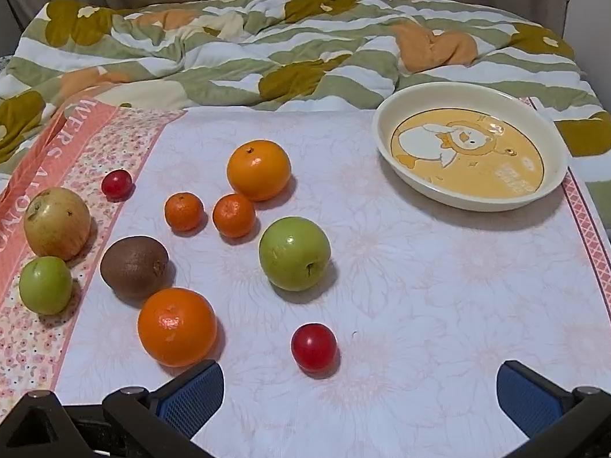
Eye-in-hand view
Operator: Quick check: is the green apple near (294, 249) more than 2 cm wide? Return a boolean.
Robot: True
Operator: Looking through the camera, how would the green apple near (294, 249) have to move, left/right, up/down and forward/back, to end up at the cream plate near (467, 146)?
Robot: Right: 16.2 cm / up: 11.5 cm / forward: 13.4 cm.
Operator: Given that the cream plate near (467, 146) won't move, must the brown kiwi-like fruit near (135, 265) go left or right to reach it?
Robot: Right.
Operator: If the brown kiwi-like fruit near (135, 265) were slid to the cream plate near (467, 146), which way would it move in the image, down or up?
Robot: Up.
